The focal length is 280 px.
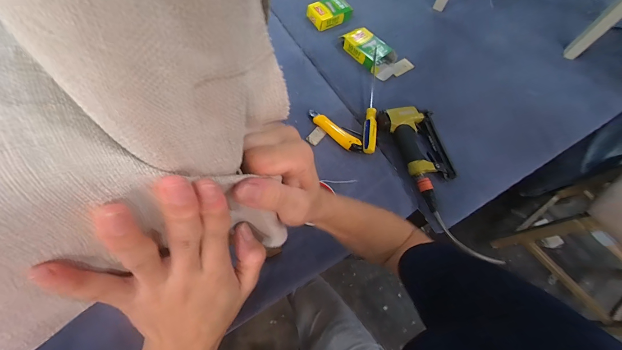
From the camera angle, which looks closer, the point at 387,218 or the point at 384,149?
the point at 387,218

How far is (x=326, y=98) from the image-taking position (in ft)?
2.424

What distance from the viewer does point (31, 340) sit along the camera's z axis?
0.174 metres

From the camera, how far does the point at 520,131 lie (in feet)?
2.668

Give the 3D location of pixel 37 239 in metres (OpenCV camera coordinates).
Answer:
(-0.127, 0.030, 0.130)

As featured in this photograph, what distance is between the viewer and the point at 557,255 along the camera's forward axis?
141.2 centimetres

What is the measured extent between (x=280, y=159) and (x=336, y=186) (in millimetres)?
431

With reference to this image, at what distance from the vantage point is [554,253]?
56.24 inches

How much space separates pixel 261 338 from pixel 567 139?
4.094 feet

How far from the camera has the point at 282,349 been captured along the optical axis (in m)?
1.137

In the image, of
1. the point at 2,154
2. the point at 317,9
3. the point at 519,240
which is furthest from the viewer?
the point at 519,240

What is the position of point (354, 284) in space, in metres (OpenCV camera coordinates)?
(0.195, 0.488, 1.237)

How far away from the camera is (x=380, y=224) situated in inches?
15.40

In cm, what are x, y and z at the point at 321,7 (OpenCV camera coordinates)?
(2.9, -48.0, 79.9)

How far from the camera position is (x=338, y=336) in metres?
0.624

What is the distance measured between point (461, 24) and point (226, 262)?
1.036 meters

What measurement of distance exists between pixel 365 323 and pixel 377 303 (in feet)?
0.356

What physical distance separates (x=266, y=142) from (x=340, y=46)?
67.0 cm

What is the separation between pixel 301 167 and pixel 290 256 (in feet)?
1.307

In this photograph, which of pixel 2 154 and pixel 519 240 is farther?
pixel 519 240

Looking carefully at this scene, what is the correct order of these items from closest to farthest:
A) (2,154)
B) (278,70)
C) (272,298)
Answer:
1. (2,154)
2. (278,70)
3. (272,298)

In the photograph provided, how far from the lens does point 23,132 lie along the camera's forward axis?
0.113 meters

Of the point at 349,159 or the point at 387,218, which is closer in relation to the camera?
the point at 387,218
